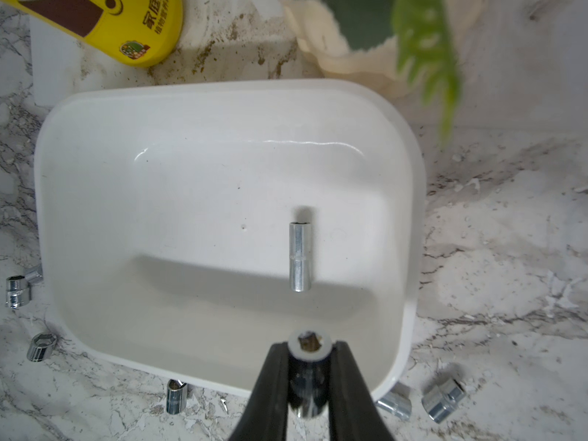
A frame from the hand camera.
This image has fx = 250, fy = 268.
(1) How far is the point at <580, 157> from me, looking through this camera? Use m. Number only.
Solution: 0.145
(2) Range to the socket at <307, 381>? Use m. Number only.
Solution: 0.077
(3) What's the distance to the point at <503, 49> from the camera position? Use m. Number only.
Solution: 0.137
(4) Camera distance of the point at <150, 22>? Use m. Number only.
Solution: 0.160
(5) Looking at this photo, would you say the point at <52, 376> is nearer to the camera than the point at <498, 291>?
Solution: no
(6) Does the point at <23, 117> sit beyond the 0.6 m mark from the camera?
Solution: no
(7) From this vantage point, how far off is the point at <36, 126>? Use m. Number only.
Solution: 0.255
